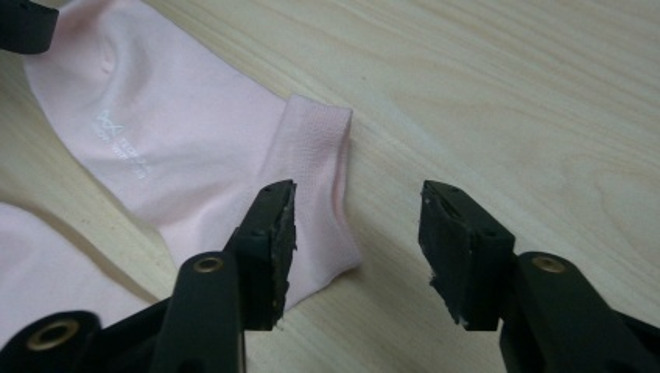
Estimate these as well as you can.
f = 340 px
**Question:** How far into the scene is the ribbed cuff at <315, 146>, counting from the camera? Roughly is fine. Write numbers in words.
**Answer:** one hundred twenty-five millimetres

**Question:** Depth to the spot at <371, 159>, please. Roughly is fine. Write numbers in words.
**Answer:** one hundred forty-four millimetres

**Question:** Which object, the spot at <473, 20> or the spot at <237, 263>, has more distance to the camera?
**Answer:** the spot at <473, 20>

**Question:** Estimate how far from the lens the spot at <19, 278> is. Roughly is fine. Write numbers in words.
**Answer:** one hundred forty millimetres

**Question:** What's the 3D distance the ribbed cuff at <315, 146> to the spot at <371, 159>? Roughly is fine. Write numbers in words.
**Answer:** thirty millimetres

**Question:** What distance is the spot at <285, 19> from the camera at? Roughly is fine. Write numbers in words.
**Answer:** one hundred seventy millimetres

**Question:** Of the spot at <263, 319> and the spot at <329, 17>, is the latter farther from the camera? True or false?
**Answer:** true

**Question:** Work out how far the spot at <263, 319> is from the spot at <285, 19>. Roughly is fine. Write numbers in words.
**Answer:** one hundred forty-nine millimetres

